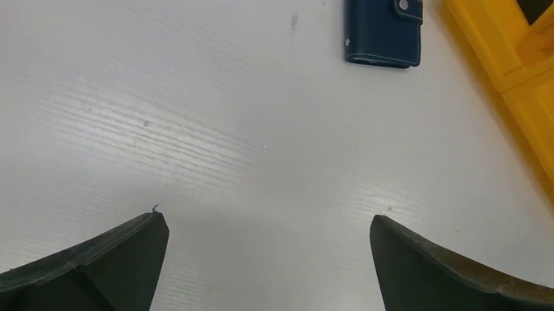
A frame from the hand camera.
[request] Is the navy card holder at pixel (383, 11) on the left or right of the gripper as seen in the photo?
[reply] Right
[request] Teleop check — nudging the hand 10 cm forward, would it still be short of the navy card holder? Write 1 for yes and 0 for no.
[reply] 1
